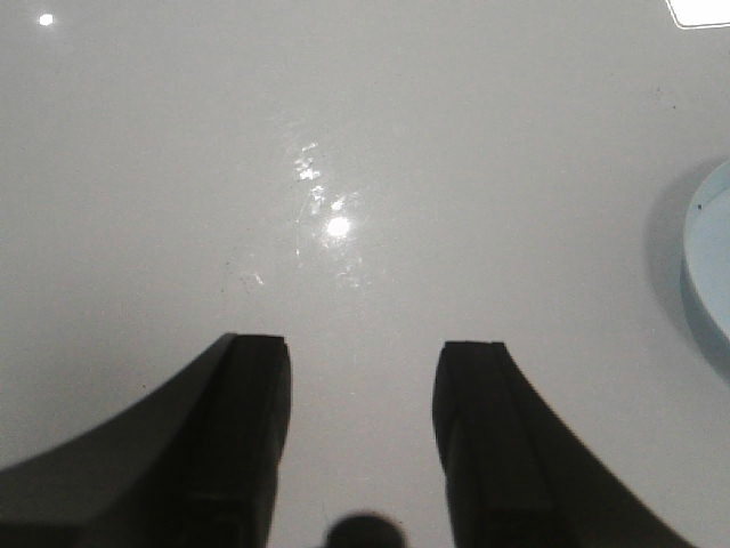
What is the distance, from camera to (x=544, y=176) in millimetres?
403

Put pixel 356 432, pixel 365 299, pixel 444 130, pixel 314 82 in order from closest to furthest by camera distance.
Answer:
pixel 356 432
pixel 365 299
pixel 444 130
pixel 314 82

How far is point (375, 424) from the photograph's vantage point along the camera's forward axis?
33.2cm

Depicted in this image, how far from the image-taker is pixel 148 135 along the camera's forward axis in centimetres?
44.4

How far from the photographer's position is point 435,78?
17.81 inches

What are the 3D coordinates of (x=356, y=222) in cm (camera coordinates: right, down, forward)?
(-0.7, -1.9, 39.5)

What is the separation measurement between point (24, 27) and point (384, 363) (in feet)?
1.478

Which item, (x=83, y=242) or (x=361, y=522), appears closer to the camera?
(x=361, y=522)

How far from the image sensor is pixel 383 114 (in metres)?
0.439

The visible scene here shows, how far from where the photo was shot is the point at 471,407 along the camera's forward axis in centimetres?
9.3

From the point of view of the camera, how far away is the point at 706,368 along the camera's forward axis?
1.099 feet

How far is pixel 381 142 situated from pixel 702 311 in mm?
241

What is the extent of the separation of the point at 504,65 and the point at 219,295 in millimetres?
287

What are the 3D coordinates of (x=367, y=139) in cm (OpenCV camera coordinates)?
(0.1, -8.3, 42.9)

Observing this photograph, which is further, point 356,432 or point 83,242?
point 83,242

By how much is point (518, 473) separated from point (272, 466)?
3.9cm

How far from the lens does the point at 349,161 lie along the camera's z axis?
0.420 m

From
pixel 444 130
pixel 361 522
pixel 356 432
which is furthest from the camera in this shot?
pixel 444 130

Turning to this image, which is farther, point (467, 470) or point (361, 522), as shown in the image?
point (361, 522)

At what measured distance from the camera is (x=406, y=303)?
1.197ft

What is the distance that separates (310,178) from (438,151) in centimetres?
9.8

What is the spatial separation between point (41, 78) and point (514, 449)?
0.526 metres

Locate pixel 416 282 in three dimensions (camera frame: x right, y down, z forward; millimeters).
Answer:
(34, 22, 371)
